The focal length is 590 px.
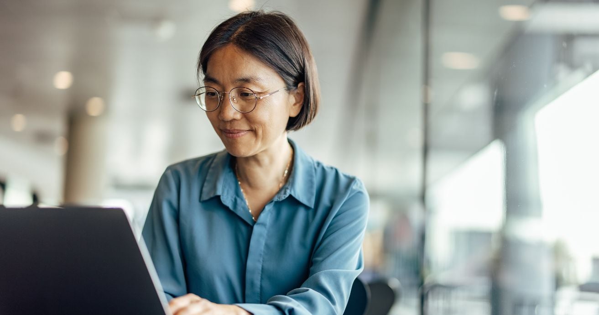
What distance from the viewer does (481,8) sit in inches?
81.9

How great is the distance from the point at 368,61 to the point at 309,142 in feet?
19.0

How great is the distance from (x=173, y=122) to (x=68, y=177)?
2573 mm

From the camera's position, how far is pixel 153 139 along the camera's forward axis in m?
12.5

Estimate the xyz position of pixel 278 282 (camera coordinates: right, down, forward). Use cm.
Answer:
(-5, 27, 127)

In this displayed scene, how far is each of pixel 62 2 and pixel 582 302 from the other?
5.43 meters

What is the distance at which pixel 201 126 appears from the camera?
1118 centimetres

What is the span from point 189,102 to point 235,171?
8029 mm

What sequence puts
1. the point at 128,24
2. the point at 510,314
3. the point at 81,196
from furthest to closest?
1. the point at 81,196
2. the point at 128,24
3. the point at 510,314

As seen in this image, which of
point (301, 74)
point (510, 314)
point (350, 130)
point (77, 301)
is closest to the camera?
point (77, 301)

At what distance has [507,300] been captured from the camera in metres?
1.69

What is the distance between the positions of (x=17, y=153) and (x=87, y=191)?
127 inches

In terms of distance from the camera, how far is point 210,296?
1.27 metres

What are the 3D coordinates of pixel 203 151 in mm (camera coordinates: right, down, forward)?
(-2275, -135, 13930)

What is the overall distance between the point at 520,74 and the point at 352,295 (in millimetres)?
739

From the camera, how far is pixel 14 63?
748 centimetres

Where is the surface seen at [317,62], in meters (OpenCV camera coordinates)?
(0.21, -1.11, 6.83)

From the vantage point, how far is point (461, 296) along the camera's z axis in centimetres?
241

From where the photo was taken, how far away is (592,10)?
1107 millimetres

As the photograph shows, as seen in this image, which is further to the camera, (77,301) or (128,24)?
(128,24)

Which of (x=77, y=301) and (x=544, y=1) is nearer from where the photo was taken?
(x=77, y=301)

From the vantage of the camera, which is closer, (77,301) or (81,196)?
(77,301)

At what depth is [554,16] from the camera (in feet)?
4.33
